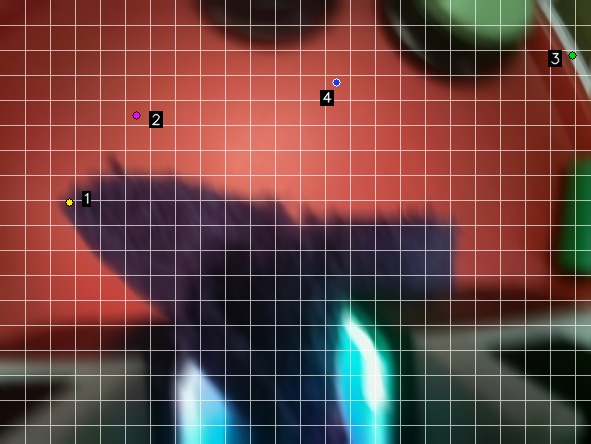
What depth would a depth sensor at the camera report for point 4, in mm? around 171 mm
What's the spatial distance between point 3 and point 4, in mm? around 150 mm
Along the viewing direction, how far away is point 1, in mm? around 154 mm
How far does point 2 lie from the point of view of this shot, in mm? around 161 mm
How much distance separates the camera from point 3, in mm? around 176 mm
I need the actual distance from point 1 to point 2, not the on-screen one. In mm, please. around 58 mm
